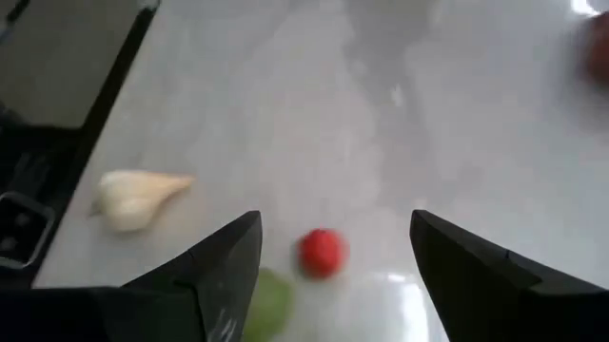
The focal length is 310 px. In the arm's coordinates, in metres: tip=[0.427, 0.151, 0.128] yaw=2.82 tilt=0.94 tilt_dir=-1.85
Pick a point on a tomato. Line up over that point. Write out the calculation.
Tomato: at (323, 251)
Spot straight below the gripper: (333, 298)
Gap right in the image ≈ -0.006 m
Gap up in the image ≈ 0.024 m
Image right, in the arm's axes = (cos(yaw), sin(yaw)) = (cos(2.82), sin(2.82)) = (-0.949, 0.316)
Image up, in the arm's axes = (-sin(yaw), cos(yaw)) = (-0.316, -0.949)
Move = gap right * image right + gap up * image up = -0.006 * (-0.949, 0.316) + 0.024 * (-0.316, -0.949) = (-0.002, -0.025) m
Target = tip + move = (0.427, 0.151) + (-0.002, -0.025) = (0.425, 0.126) m
Length of the move = sqrt((-0.002)^2 + (-0.025)^2) = 0.025 m
Lined up before moving (within 0.02 m)? 0.025 >= 0.02, so no
